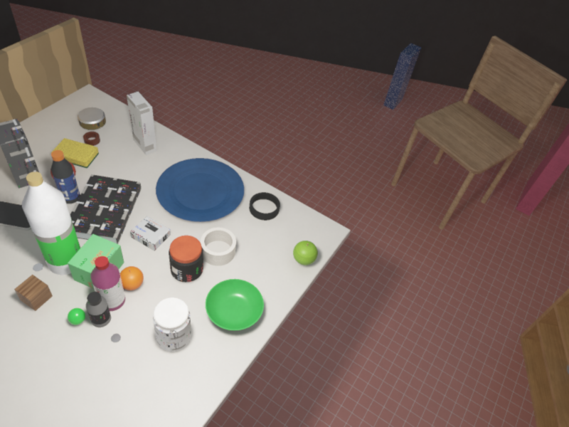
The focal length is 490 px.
<question>From where the camera is, is the plate @ 200,189 the more distant one compared to point 94,410? Answer yes or no.</question>
<answer>Yes</answer>
<question>Which is the closer of the two, point 134,216 or the jar @ 172,324?</question>
<answer>The nearer one is the jar @ 172,324.</answer>
<question>Guess how far point 28,207 is from the lens. Report lengths in cm.</question>
<answer>Estimated at 107cm.</answer>
<question>Depth to point 109,284, please. Report lengths in cm.</question>
<answer>Looks like 112cm.</answer>
<question>what depth is point 536,67 at
Report lengths in cm.</question>
<answer>It's about 232cm away.</answer>
<question>Is it more than 320cm from the camera to point 195,218? Answer yes or no.</question>
<answer>No</answer>
<question>From the camera, how far is point 125,285 in cm?</question>
<answer>I'd estimate 121cm.</answer>
